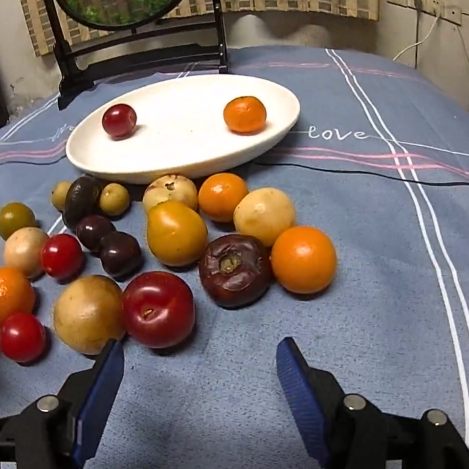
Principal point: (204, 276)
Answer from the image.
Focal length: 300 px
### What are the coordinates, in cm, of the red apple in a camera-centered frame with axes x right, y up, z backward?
-2.0, -1.9, -13.8

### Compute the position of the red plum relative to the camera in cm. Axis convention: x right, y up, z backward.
-9.4, 16.7, -30.5

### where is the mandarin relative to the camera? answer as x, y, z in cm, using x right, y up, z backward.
4.1, 14.9, -26.8

